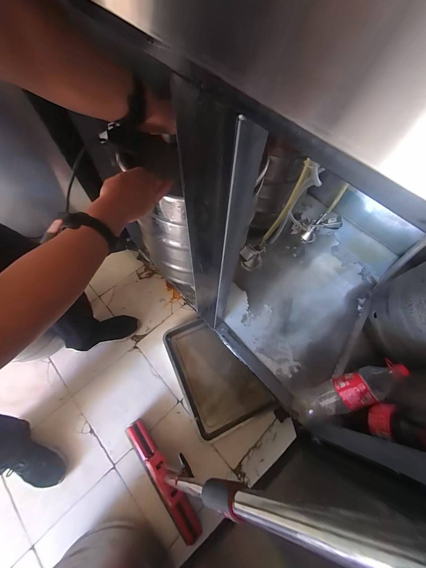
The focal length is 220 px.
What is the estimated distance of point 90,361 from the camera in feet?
3.07

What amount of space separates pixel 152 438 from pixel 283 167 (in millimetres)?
1045

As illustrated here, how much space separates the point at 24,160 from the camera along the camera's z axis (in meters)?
0.63

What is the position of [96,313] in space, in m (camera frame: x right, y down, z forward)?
(-0.507, 0.130, 0.979)

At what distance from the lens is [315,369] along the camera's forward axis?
795 millimetres

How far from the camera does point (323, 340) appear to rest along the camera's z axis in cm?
87.1

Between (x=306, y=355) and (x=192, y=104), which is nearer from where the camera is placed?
(x=192, y=104)

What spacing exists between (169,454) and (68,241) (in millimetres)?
780

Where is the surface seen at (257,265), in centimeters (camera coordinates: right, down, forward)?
(16.0, -6.6, 79.9)

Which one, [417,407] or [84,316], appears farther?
[84,316]

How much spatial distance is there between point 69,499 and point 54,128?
3.688 feet

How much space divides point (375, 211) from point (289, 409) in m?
0.91

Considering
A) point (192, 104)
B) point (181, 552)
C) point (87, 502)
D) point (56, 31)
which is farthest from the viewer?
point (87, 502)

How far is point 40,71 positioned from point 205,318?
2.447ft

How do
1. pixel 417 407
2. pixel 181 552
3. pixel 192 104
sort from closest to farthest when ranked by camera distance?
pixel 192 104 < pixel 417 407 < pixel 181 552

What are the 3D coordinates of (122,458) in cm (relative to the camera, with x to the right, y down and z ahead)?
(-32.0, 62.1, 79.5)

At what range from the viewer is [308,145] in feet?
0.50

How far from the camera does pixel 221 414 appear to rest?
85.4 centimetres

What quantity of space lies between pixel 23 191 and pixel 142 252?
440 millimetres

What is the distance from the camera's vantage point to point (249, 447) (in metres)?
0.81

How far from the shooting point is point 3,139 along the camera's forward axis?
0.60 meters

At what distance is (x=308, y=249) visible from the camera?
101.8 cm

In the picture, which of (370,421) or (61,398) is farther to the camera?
(61,398)
